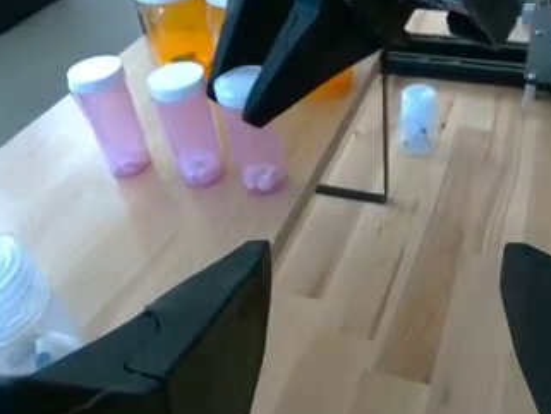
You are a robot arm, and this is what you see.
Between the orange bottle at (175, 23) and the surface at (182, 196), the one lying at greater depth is the orange bottle at (175, 23).
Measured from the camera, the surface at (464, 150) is 20 inches away.
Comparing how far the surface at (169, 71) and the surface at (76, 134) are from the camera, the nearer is the surface at (169, 71).
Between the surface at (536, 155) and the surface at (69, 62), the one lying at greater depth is the surface at (69, 62).
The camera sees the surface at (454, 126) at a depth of 22 inches.
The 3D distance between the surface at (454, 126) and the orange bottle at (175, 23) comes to 12 inches.
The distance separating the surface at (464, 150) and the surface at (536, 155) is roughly 3 inches.
